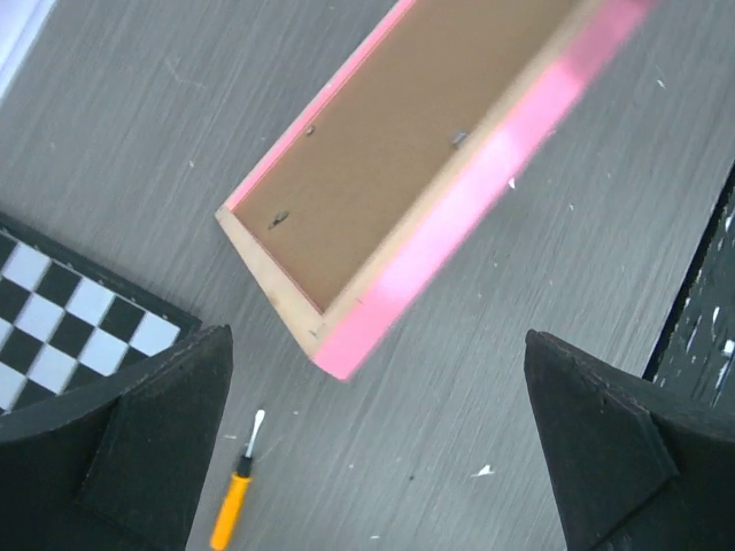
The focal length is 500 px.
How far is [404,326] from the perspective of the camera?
0.484 meters

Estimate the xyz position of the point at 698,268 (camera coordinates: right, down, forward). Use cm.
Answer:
(32.8, -0.8, 47.6)

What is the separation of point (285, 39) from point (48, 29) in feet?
0.831

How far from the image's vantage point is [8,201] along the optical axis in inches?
20.41

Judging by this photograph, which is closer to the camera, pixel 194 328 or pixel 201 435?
pixel 201 435

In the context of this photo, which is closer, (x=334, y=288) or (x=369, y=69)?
(x=334, y=288)

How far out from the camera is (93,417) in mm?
82

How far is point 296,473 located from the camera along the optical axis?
0.477 meters

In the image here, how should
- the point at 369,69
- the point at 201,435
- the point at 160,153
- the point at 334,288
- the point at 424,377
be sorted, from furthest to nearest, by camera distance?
the point at 160,153
the point at 424,377
the point at 369,69
the point at 334,288
the point at 201,435

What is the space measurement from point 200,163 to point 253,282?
135mm

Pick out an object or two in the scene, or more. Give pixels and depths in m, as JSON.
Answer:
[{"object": "orange-handled screwdriver", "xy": [232, 505], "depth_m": 0.462}, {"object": "black-rimmed black-and-white chessboard", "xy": [2, 299], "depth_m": 0.487}]

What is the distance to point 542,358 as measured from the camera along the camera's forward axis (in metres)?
0.130

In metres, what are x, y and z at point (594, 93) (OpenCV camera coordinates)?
(0.230, -0.185, 0.493)

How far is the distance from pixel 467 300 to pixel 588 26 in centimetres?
30.6

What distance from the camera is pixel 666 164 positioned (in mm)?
483

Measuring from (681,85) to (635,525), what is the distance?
545mm

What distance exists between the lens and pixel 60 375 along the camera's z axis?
477mm

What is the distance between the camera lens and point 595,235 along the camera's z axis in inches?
18.93
